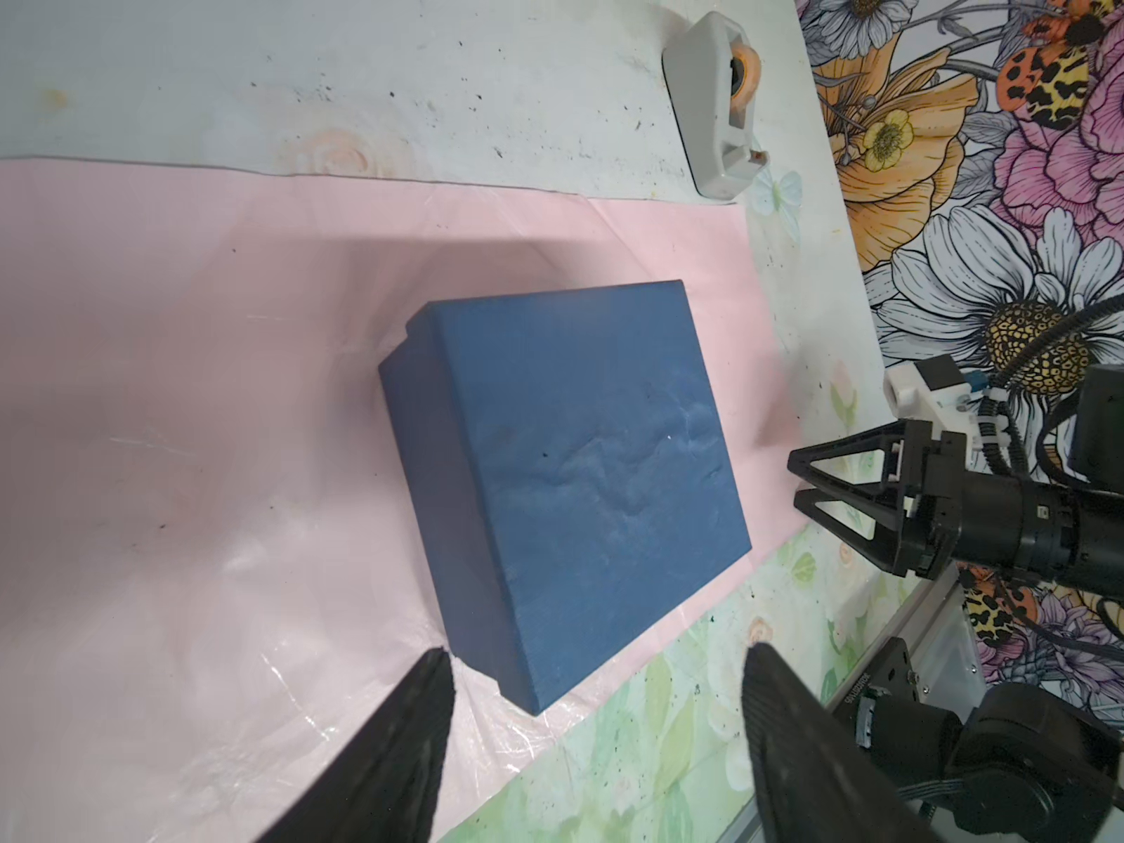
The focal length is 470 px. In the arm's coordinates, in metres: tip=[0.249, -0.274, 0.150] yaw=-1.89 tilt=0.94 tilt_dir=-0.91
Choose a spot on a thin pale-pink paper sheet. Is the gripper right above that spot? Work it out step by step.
Thin pale-pink paper sheet: pixel (190, 598)
Spot straight below the gripper: (395, 609)
Gap right in the image ≈ -0.068 m
Gap up in the image ≈ 0.008 m
Image right, in the arm's axes = (cos(yaw), sin(yaw)) = (cos(-1.89), sin(-1.89)) = (-0.314, -0.949)
Image up, in the arm's axes = (-sin(yaw), cos(yaw)) = (0.949, -0.314)
Move = gap right × image right + gap up × image up = -0.068 × (-0.314, -0.949) + 0.008 × (0.949, -0.314) = (0.029, 0.062) m
Target = tip + move = (0.249, -0.274) + (0.029, 0.062) = (0.278, -0.212) m
Length of the move = √(0.029² + 0.062²) = 0.068 m
Lined up (within 0.02 m)? 0.068 ≥ 0.02, so no
